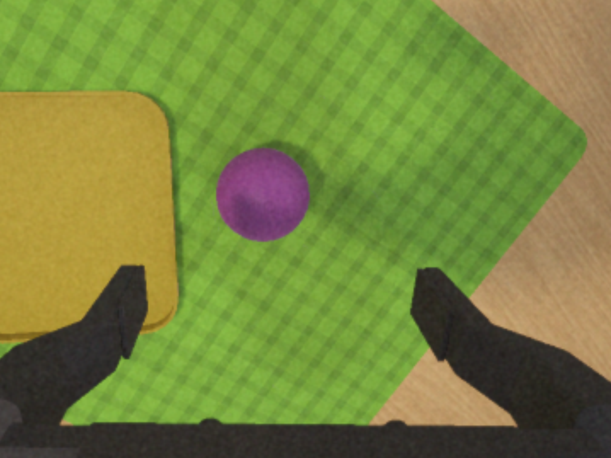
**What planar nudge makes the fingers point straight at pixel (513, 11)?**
right 6.3 inches / up 3.8 inches

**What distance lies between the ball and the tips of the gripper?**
3.7 inches

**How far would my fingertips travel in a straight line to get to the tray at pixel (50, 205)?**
7.5 inches

